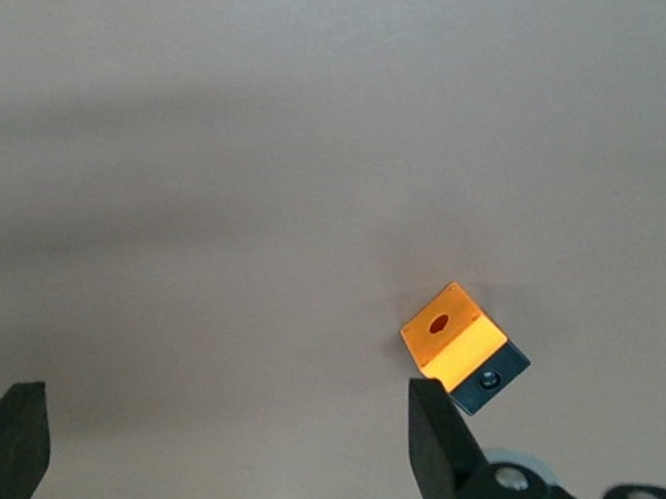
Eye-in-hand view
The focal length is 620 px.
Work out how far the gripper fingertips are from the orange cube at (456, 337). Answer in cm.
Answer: ~39.4 centimeters.
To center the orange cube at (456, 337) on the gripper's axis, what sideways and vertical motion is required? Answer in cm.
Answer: 17.0 centimeters to the right; 12.3 centimeters down.
